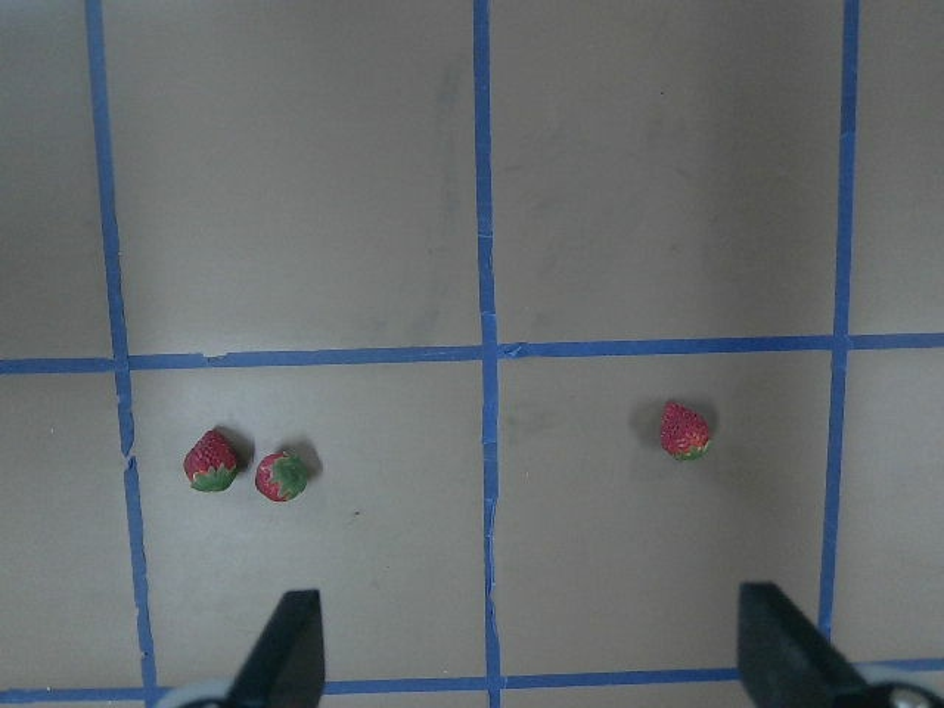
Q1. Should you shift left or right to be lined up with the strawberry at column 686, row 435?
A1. right

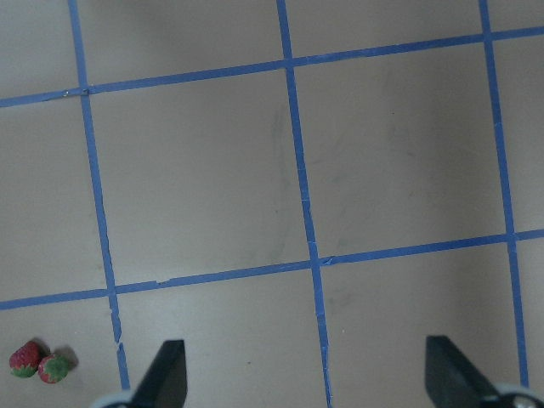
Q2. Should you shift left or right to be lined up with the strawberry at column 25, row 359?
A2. left

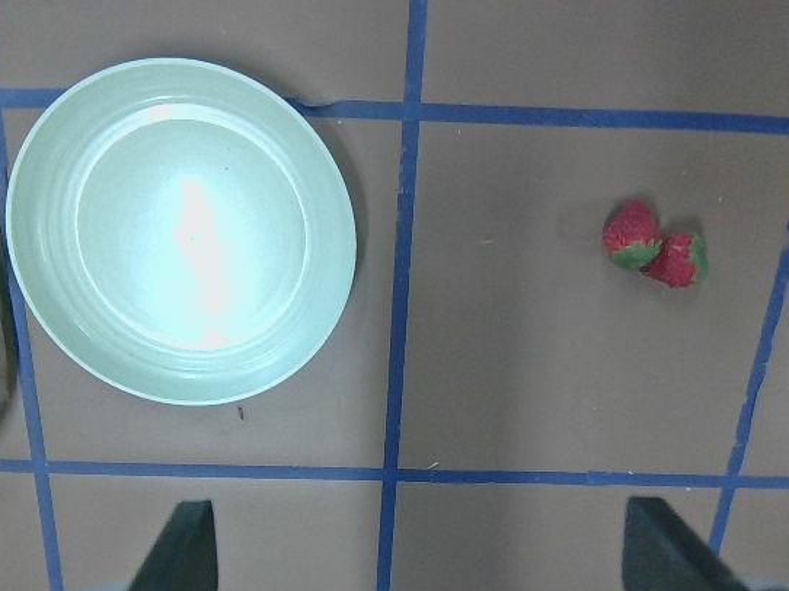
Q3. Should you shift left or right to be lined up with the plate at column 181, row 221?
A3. left

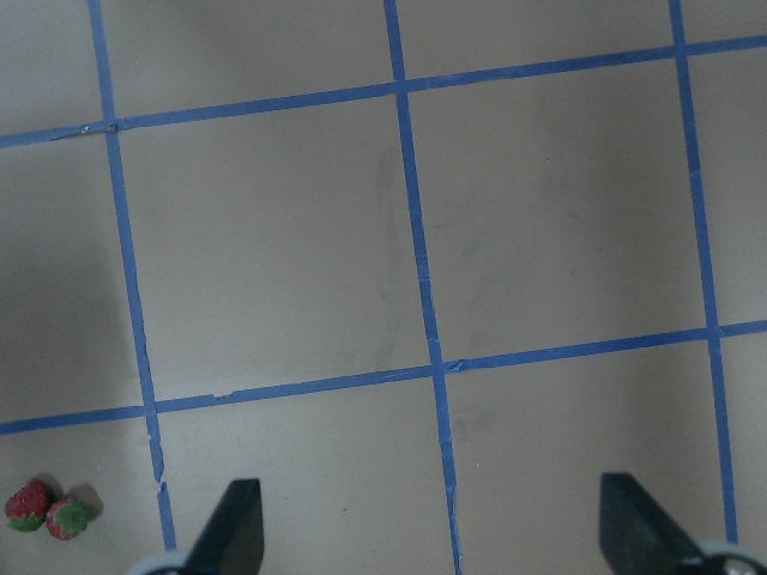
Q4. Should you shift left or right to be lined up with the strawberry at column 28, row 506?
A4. left

